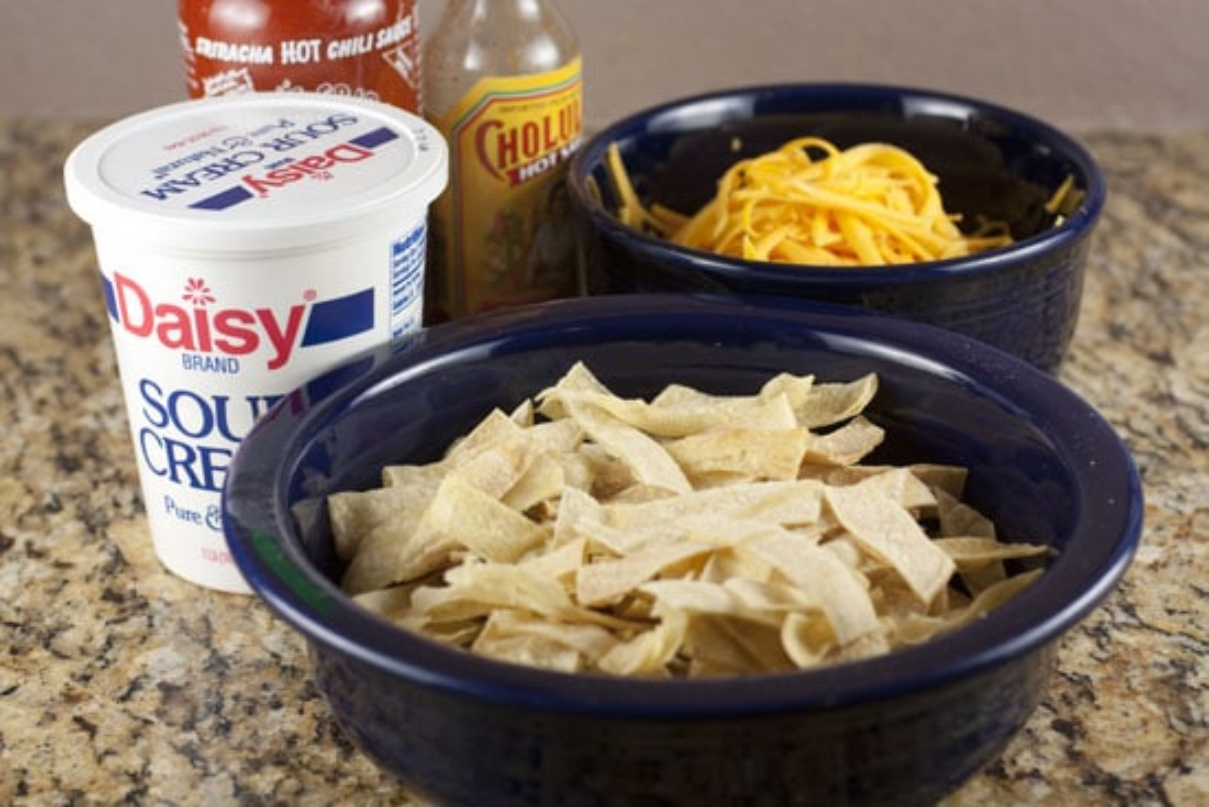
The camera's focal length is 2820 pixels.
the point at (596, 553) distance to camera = 77.3 centimetres
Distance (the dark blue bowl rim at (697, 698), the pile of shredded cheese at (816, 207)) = 30.4 centimetres
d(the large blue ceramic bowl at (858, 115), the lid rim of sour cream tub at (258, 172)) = 27.7 centimetres
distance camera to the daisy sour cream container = 81.0 centimetres
